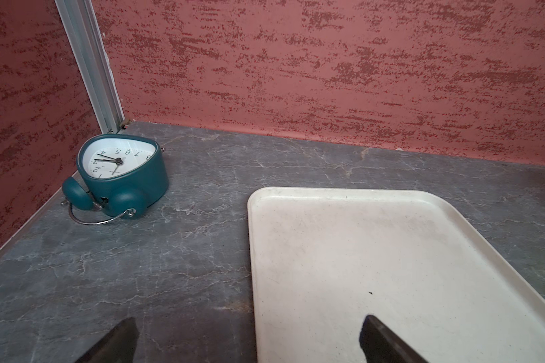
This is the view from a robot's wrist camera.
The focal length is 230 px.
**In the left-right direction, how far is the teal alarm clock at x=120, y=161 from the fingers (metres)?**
left: 0.140

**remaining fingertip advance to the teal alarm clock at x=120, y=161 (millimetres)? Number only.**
184

